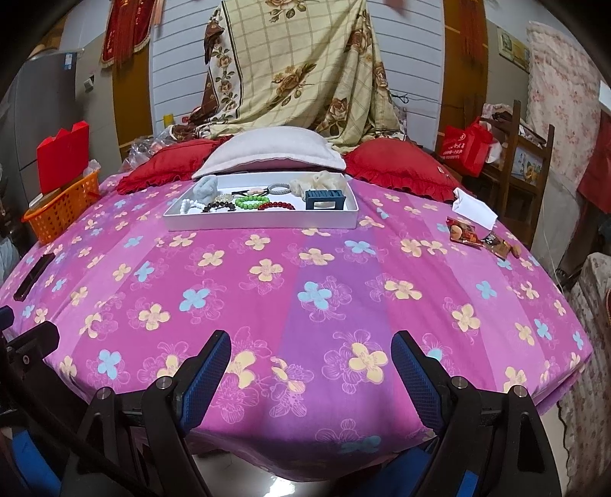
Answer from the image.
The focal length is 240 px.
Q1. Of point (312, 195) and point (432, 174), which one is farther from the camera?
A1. My answer is point (432, 174).

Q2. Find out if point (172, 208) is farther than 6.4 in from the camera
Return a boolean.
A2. True

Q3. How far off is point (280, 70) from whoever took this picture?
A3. 32.6 in or so.

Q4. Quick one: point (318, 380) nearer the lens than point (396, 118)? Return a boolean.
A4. True

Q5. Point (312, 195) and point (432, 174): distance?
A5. Just about 14.5 in.

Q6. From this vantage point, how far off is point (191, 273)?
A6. 11.2 in.

